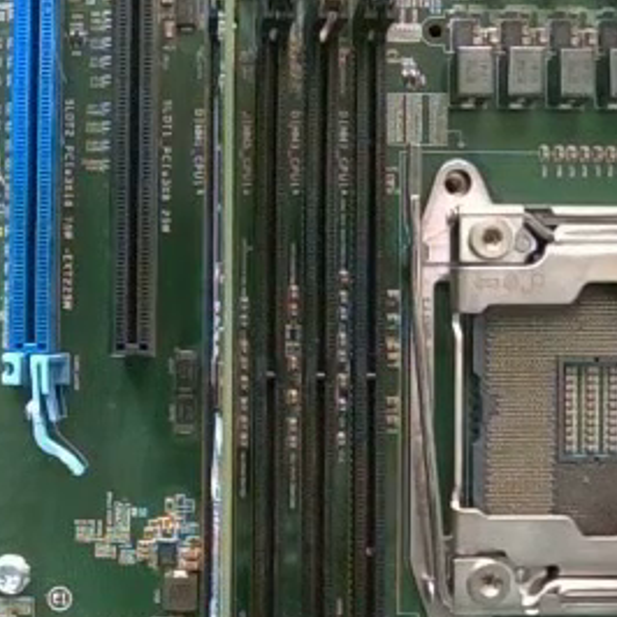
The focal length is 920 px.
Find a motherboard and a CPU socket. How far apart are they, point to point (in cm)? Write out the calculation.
Motherboard: at (131, 242), depth ≈ 19.0 cm
CPU socket: at (594, 344), depth ≈ 18.9 cm
Offset in the image plane ≈ 9.9 cm
Depth offset = 19.0 - 18.9 = 0.1 cm
Straight-line distance = sqrt(offset in the image plane^2 + depth offset^2) = sqrt(9.9^2 + 0.1^2) = 9.9 cm
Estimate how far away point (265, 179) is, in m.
0.192
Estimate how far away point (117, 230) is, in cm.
19.0
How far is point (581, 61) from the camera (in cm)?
18.8
